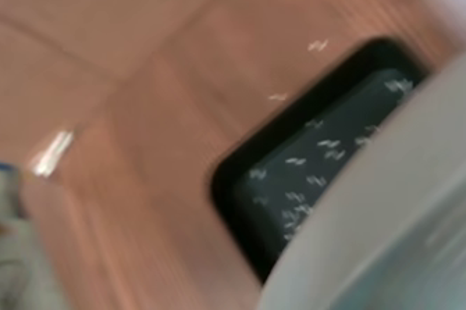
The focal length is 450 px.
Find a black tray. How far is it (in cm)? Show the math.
Pixel: (278, 170)
Opposite edges: (232, 233), (386, 39)
Span in pixels = √((386 − 232)² + (233 − 39)²) = 248 px
True span ≈ 19.9 cm
Depth = focal length × true span ÷ span in pixels = 450 × 19.9 ÷ 248 = 36.1 cm
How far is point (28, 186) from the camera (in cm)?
50.8
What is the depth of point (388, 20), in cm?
35.6
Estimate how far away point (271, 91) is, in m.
0.39
